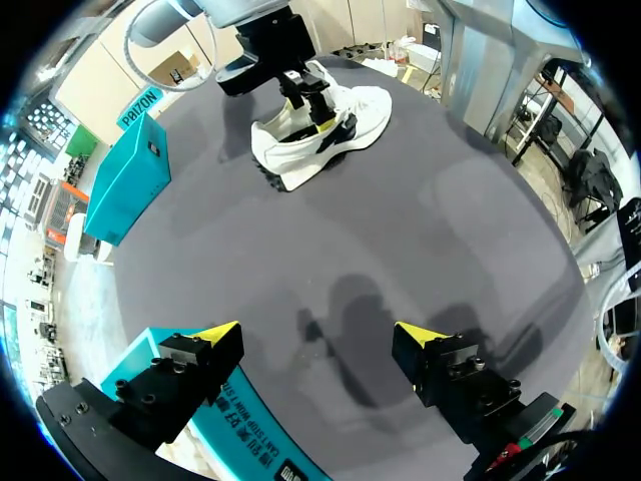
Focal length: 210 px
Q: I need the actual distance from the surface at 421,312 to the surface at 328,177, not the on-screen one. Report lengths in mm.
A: 255 millimeters.
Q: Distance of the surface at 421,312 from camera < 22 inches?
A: Yes.
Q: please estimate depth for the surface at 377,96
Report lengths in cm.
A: 31.4 centimeters.
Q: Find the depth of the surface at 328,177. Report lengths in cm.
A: 34.4 centimeters.
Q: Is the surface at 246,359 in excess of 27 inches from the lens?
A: No.
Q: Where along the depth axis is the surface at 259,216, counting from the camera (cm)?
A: 34.7 centimeters.
